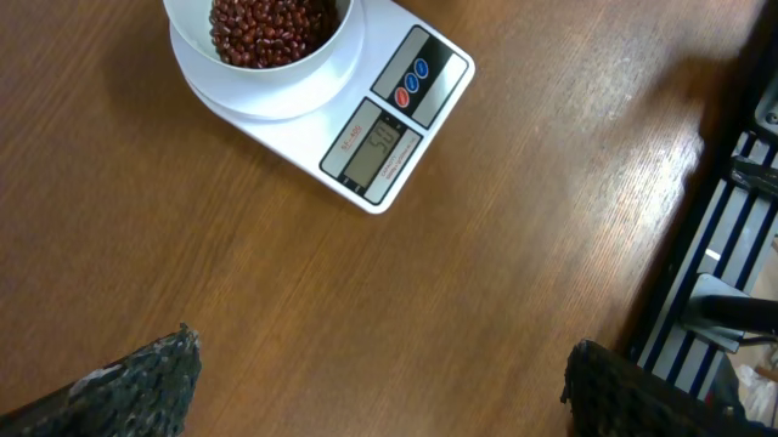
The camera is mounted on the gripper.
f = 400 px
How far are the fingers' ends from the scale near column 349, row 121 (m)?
It measures 0.238 m.
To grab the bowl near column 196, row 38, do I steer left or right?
The bowl near column 196, row 38? left.
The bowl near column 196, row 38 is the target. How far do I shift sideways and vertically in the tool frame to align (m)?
It's 0.128 m to the left and 0.066 m up.
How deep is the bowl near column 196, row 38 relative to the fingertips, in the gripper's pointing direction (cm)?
21.4 cm along the approach axis.
